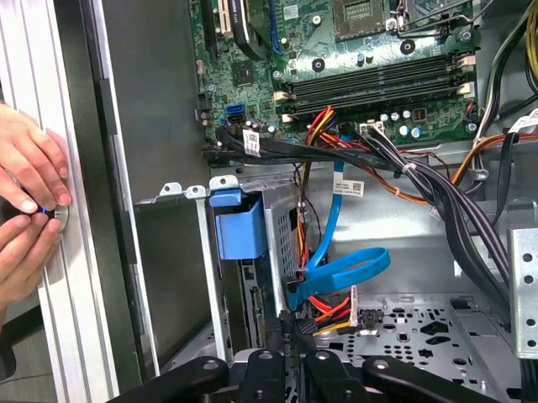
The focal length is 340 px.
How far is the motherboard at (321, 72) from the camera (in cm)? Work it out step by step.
Actual span ≈ 24.2 cm
Opposite edges: (197, 72), (475, 72)
Span in the image = 475 - 197 = 278 px
Depth = focal length * actual span / span in the image = 340 * 24.2 / 278 = 29.6 cm
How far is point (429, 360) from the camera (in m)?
0.226
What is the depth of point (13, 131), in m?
0.387
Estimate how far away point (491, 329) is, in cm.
25.7
